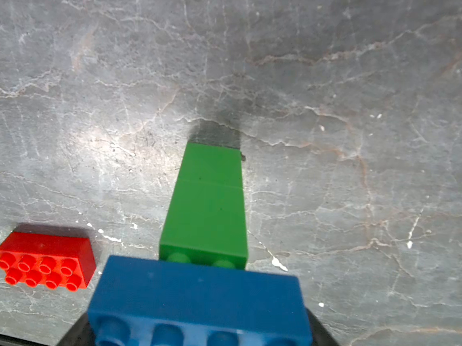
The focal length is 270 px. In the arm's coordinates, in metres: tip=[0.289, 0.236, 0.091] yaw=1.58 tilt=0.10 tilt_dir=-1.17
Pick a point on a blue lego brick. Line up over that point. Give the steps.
Blue lego brick: at (199, 295)
Spot straight below the gripper: (198, 323)
Gap right in the image: about 0.001 m
Gap up in the image: about 0.020 m
Image right, in the arm's axes = (cos(yaw), sin(yaw)) = (cos(1.58), sin(1.58)) = (-0.009, 1.000)
Image up, in the arm's axes = (-sin(yaw), cos(yaw)) = (-1.000, -0.009)
Move = gap right * image right + gap up * image up = 0.001 * (-0.009, 1.000) + 0.020 * (-1.000, -0.009) = (-0.020, 0.001) m
New position = tip + move = (0.289, 0.236) + (-0.020, 0.001) = (0.269, 0.237) m
Length of the move = sqrt((-0.020)^2 + 0.001^2) = 0.02002 m
Lined up before the move (within 0.02 m)? 0.02002 >= 0.02, so no
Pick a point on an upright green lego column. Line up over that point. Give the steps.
Upright green lego column: at (207, 205)
Spot straight below the gripper: (198, 323)
Gap right in the image: about 0.000 m
Gap up in the image: about 0.024 m
Image right, in the arm's axes = (cos(yaw), sin(yaw)) = (cos(1.58), sin(1.58)) = (-0.009, 1.000)
Image up, in the arm's axes = (-sin(yaw), cos(yaw)) = (-1.000, -0.009)
Move = gap right * image right + gap up * image up = 0.000 * (-0.009, 1.000) + 0.024 * (-1.000, -0.009) = (-0.024, 0.000) m
New position = tip + move = (0.289, 0.236) + (-0.024, 0.000) = (0.265, 0.236) m
Length of the move = sqrt((-0.024)^2 + 0.000^2) = 0.024 m
Lined up before the move (within 0.02 m)? 0.024 >= 0.02, so no
